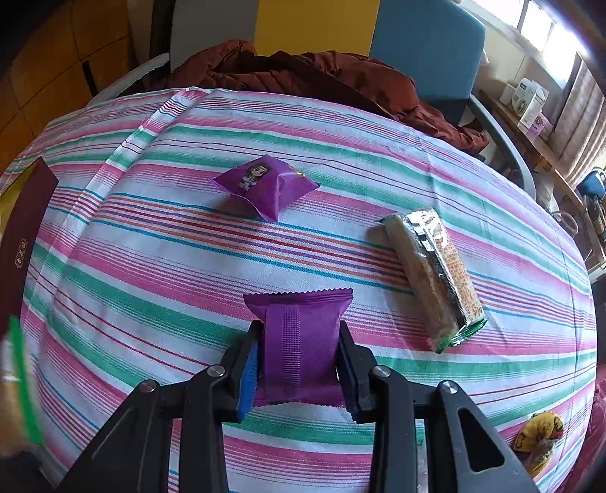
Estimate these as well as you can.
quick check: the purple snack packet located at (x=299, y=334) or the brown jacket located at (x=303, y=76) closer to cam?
The purple snack packet is in front.
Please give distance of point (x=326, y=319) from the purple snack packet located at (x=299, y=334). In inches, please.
Looks like 0.6 inches.
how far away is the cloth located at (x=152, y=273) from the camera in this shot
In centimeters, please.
It's 13.6 centimeters away.
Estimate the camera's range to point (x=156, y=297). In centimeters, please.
Looks like 13.0 centimeters.
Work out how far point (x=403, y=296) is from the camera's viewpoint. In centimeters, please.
About 14.8 centimeters.
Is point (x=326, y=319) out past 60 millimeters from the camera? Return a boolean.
true
